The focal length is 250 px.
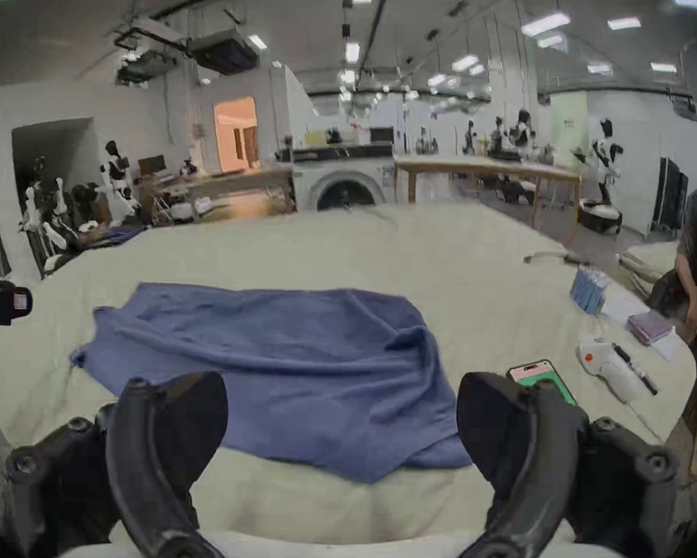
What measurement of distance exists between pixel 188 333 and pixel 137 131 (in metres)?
6.076

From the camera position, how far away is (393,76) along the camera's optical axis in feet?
19.253

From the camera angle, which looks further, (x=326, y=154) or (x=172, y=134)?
(x=172, y=134)

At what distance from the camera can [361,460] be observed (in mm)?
197

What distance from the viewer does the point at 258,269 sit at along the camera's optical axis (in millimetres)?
574

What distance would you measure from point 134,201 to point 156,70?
11.641ft

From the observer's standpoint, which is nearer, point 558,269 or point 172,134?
point 558,269

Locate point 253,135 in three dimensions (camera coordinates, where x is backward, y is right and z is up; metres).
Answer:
(-5.352, -2.391, 3.566)

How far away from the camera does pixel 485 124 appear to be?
4.956m

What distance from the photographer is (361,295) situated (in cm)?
37.6

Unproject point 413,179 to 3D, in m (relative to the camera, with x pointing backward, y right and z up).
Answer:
(-1.392, 0.391, 0.588)

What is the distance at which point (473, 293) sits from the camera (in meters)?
0.448

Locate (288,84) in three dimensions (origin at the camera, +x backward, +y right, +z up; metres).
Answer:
(-4.799, -1.462, 4.735)

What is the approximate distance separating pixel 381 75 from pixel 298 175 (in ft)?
23.853

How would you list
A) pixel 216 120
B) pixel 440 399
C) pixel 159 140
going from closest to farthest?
pixel 440 399
pixel 159 140
pixel 216 120

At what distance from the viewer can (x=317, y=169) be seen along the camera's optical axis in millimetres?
1307

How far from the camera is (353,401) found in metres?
0.259

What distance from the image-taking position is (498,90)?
4.284 m

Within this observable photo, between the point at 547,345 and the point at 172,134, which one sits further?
the point at 172,134

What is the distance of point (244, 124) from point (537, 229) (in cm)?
644.9

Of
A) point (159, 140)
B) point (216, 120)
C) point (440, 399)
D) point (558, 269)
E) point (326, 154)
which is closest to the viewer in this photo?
point (440, 399)

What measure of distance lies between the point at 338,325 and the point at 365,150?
1211mm

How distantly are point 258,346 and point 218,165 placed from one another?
264.13 inches
